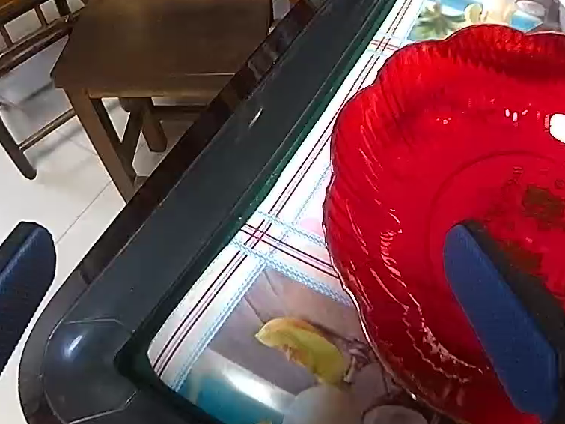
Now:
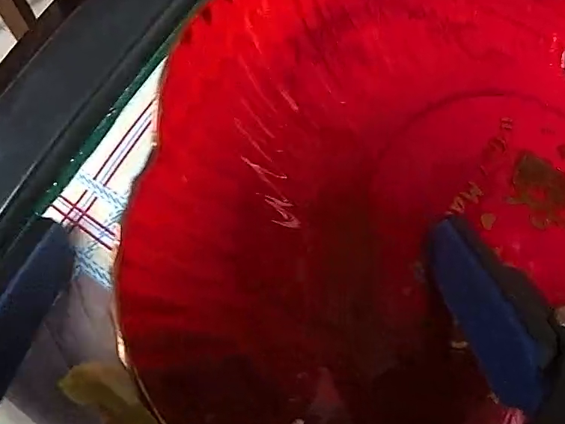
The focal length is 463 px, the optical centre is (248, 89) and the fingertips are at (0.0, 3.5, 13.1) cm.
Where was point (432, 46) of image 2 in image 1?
[467, 126]
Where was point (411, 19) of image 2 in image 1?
[454, 110]
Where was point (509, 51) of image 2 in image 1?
[518, 126]
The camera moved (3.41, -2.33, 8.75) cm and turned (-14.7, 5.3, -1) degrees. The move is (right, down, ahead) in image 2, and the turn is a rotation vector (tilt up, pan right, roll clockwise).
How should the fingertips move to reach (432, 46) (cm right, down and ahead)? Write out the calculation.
In image 1: (467, 126)
Lens distortion: too large to triangulate
Depth by eye ≈ 14.8 cm
Right of the camera ≈ 6.3 cm
Down from the camera ≈ -1.5 cm
From the fingertips = (right, down, depth) − fingertips = (6.3, -1.5, 14.8) − (0.0, 3.5, 13.1) = (6.3, -5.0, 1.7) cm
Between the fingers? no
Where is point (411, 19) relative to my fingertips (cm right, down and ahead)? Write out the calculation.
In image 1: (454, 110)
Lens distortion: too large to triangulate
Depth by eye ≈ 15.2 cm
Right of the camera ≈ 5.7 cm
Down from the camera ≈ -2.4 cm
From the fingertips = (right, down, depth) − fingertips = (5.7, -2.4, 15.2) − (0.0, 3.5, 13.1) = (5.7, -5.9, 2.1) cm
Between the fingers? no
